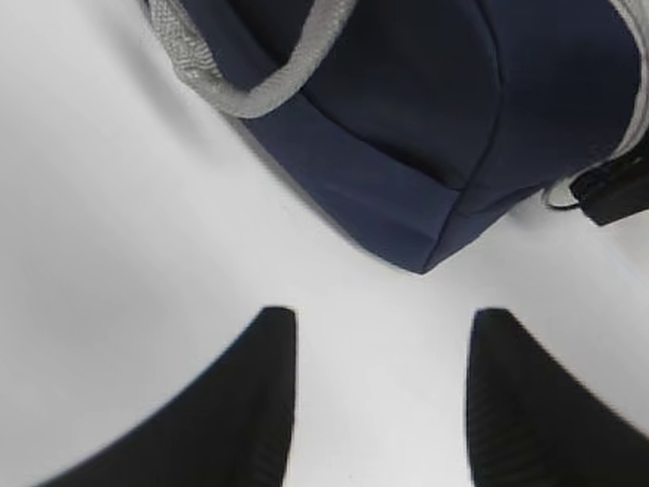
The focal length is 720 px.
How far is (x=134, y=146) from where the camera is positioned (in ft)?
1.07

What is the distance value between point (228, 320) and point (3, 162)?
117mm

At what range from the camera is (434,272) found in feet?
1.10

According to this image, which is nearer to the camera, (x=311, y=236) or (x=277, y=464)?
(x=277, y=464)

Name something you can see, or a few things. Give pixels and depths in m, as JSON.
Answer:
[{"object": "lunch bag", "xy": [493, 37], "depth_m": 0.168}]

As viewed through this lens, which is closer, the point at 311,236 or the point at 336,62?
the point at 336,62

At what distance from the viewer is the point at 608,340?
0.34 m

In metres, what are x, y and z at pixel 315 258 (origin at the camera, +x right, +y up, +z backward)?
(-0.004, -0.007, -0.329)

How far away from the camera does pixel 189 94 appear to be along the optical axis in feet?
1.09

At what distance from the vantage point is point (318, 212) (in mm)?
333

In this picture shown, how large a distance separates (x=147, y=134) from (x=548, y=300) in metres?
0.20

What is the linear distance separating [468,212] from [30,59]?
0.21 m

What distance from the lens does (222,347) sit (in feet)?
1.03

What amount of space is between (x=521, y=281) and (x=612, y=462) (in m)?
0.27

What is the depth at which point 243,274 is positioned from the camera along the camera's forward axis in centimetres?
32.3

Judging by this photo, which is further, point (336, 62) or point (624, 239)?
point (624, 239)

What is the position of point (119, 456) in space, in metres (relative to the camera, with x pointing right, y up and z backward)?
(-0.020, -0.021, -0.076)

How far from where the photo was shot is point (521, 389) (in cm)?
9.1
